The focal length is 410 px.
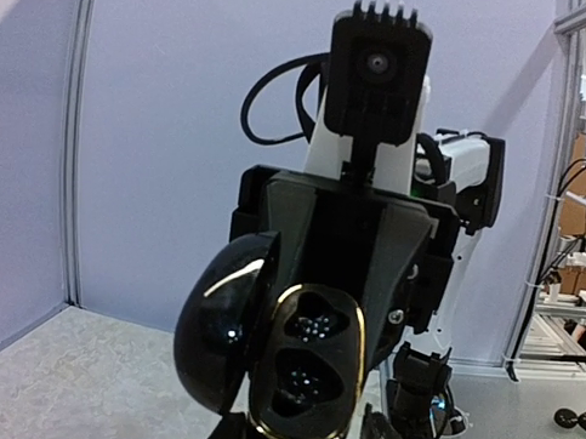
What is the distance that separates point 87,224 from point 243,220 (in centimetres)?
82.4

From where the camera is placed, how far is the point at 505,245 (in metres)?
0.750

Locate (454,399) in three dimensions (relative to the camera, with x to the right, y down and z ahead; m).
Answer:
(0.297, 0.333, 0.676)

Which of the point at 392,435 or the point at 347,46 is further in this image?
the point at 347,46

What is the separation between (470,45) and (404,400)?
640 mm

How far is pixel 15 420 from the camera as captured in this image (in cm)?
47.3

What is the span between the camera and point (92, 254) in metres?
0.896

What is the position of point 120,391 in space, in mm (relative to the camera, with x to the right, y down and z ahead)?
(-285, 282, 604)

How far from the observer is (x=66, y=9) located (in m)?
0.721

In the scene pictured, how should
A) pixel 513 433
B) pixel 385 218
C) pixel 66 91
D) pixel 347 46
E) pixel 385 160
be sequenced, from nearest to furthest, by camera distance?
pixel 347 46
pixel 385 218
pixel 385 160
pixel 513 433
pixel 66 91

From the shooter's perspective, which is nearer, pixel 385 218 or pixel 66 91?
pixel 385 218

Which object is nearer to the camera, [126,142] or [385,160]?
[385,160]

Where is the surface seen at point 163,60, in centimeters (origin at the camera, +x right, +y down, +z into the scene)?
(-26.7, -32.6, 77.9)

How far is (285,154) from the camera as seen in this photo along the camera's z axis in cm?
77.8

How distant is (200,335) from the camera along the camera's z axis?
0.072m

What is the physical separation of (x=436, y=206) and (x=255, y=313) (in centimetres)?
12.1

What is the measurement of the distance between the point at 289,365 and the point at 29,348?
0.795 metres

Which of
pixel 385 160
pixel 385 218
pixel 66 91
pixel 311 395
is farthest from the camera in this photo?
pixel 66 91

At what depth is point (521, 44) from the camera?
0.666 meters

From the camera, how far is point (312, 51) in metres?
0.733

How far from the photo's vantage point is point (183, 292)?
34.40 inches

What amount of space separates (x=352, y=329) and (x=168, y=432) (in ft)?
1.834

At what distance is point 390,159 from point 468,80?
0.638 meters
